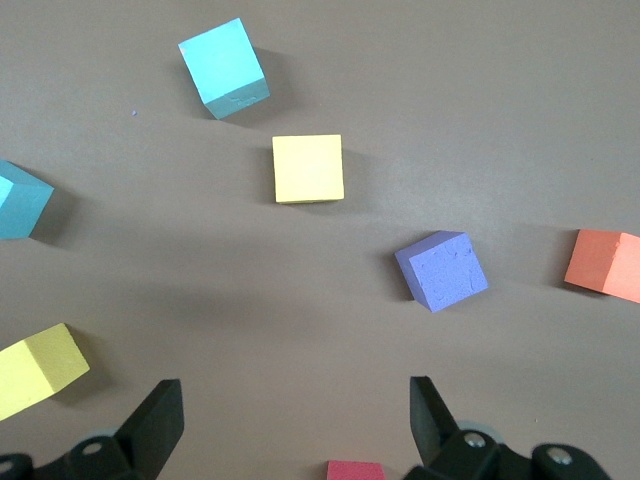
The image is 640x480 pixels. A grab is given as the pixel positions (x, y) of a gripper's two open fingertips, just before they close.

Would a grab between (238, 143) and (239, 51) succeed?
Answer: No

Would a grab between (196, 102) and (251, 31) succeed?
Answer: Yes

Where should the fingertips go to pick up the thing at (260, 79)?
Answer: [[190, 90], [267, 57]]

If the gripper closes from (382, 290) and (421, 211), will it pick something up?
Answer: No

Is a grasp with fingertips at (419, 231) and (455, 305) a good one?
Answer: Yes

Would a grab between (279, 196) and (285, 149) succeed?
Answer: No

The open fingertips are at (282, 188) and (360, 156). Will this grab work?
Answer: No

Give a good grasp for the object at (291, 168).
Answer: [[266, 174], [350, 170]]

